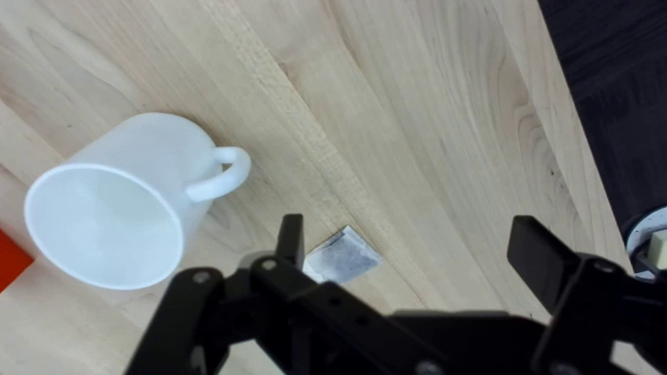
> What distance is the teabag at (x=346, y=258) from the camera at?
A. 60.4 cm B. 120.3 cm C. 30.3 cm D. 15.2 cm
C
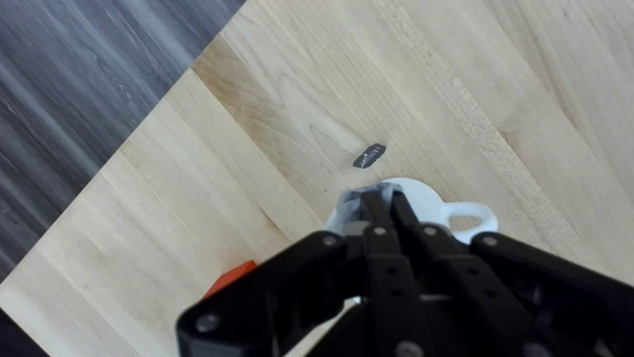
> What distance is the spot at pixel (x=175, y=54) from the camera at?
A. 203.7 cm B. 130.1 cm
B
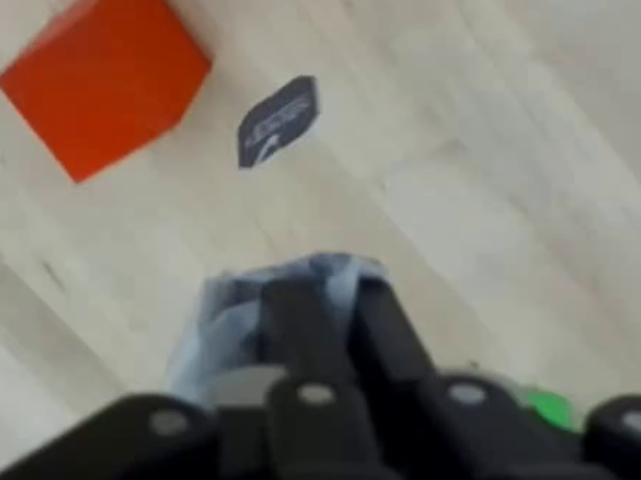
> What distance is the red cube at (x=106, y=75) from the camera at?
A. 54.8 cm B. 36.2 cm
B
